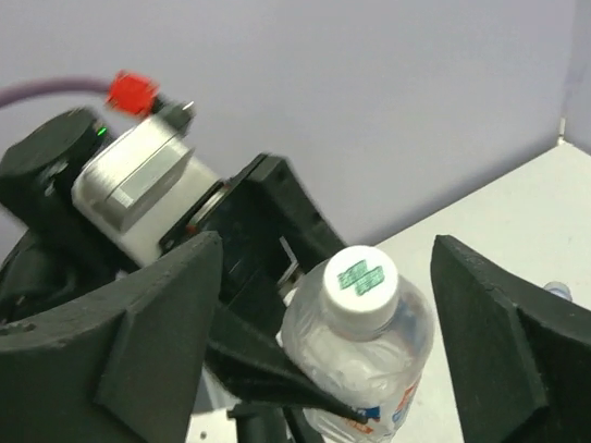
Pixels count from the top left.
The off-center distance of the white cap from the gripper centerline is 1.4 cm right.
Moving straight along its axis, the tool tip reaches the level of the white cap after 1.0 cm.
